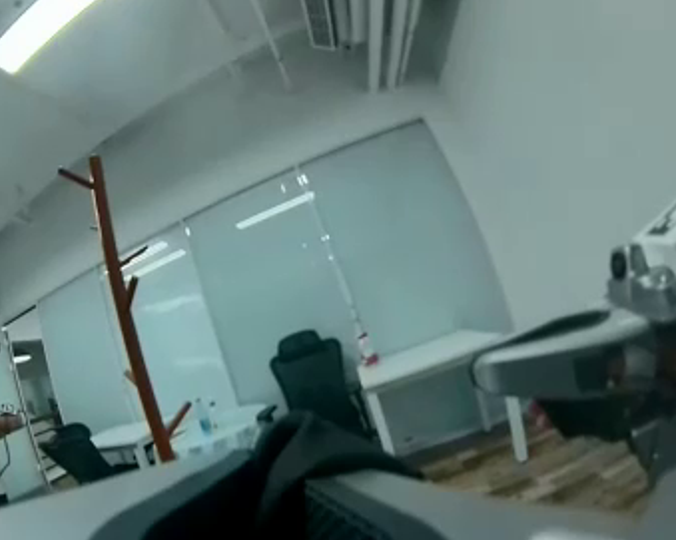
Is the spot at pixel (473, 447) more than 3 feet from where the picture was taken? yes
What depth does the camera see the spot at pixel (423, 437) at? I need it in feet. Somewhere near 6.9 feet.
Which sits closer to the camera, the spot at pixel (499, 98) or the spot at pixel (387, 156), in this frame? The spot at pixel (499, 98), by the look of it.
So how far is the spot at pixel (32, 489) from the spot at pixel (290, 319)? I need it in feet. Just about 13.4 feet.
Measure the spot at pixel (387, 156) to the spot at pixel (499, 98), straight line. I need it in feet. My estimate is 3.1 feet.
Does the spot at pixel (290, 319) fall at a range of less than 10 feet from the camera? yes
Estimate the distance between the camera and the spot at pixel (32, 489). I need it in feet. The depth is 6.2 feet.
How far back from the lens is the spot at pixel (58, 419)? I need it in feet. It's about 7.8 feet away.
